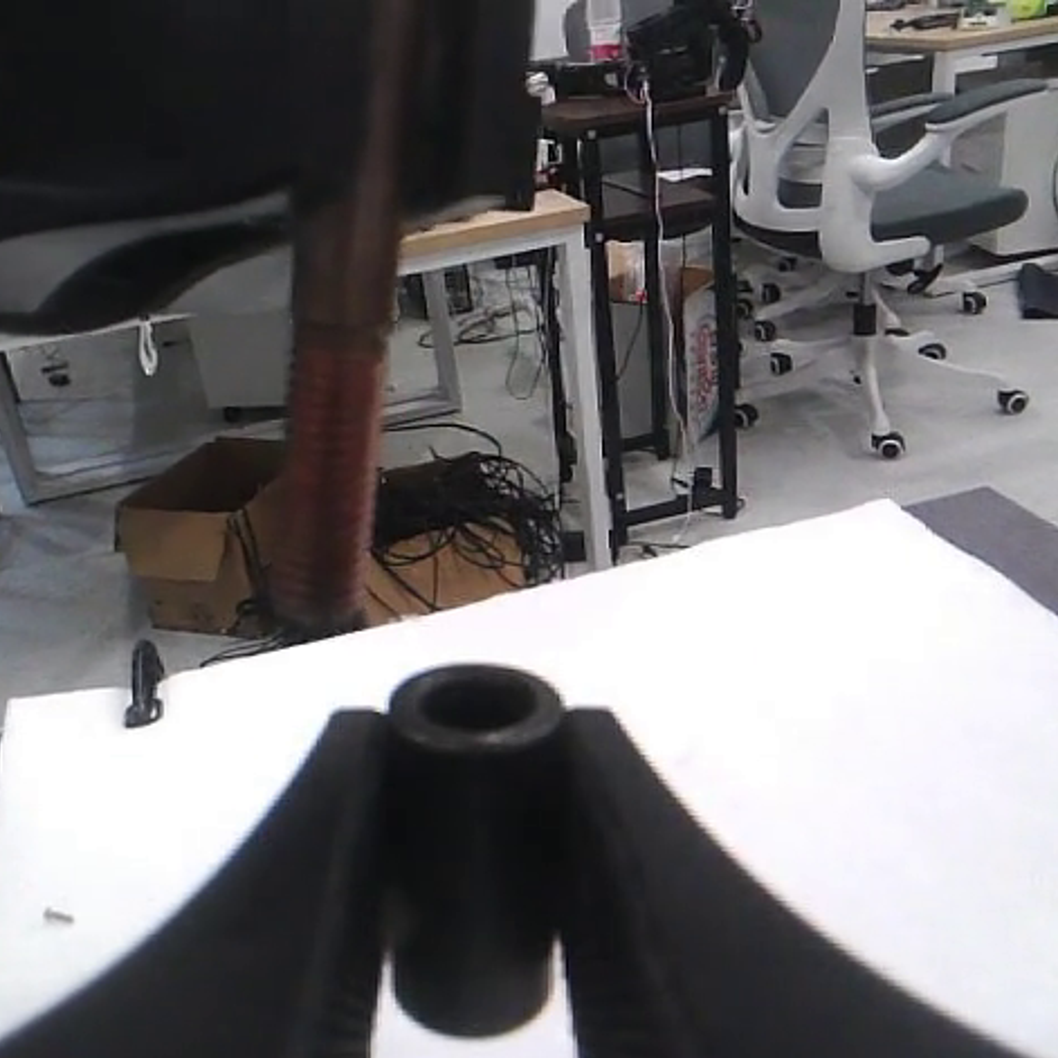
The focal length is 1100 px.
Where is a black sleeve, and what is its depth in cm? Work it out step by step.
Position in the image: (472, 843)
Endpoints: (475, 663), (475, 1036)
Size in the image = 1036 − 663 = 373 px
True size ≈ 3.7 cm
Depth = focal length × true size ÷ size in the image = 1100 × 3.7 ÷ 373 = 10.9 cm
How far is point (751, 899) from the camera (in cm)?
8.1
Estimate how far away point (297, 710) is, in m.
0.641
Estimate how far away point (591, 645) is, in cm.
65.8
